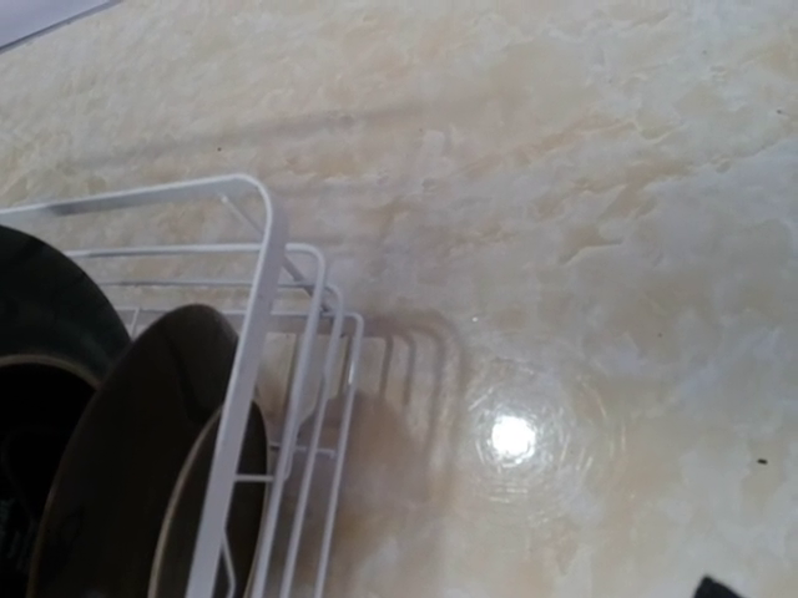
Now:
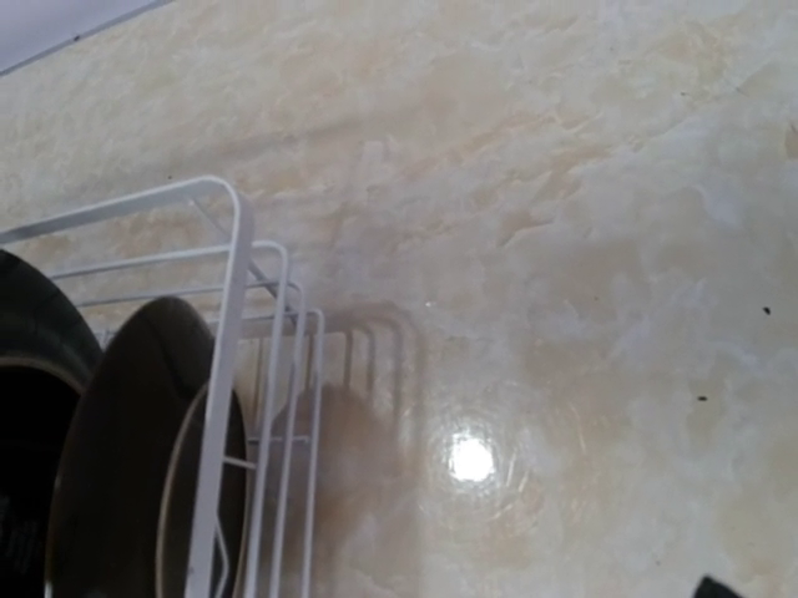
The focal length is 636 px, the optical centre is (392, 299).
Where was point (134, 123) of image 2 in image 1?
[187, 88]
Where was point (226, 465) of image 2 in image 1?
[238, 483]
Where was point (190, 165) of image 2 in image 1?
[240, 137]
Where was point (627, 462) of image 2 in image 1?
[671, 521]
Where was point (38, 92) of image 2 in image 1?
[95, 46]
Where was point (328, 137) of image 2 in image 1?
[387, 122]
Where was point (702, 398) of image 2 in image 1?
[762, 460]
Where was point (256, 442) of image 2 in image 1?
[277, 450]
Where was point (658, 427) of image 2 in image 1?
[710, 487]
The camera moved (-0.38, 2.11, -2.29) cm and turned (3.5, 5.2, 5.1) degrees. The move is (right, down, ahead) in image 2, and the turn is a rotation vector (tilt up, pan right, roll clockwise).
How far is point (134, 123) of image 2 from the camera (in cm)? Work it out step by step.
In image 1: (187, 88)
Lens distortion: too large to triangulate
Estimated depth ≈ 44.3 cm
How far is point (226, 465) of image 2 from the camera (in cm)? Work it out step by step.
In image 1: (238, 483)
Lens distortion: small
Without the rotation = (238, 483) rotated by (-3.5, -5.2, -5.1) degrees = (191, 548)
Parallax in y = 548 − 465 = 83 px
Pixels from centre = 548 − 299 = 249 px
Depth = (focal length × move down − pixels from centre × move ahead) ÷ parallax = (636 × 2.11 − 249 × (-2.29)) ÷ 83 = (1341.96 − (-570.21)) ÷ 83 = 1912.17 ÷ 83 = 23.0 cm
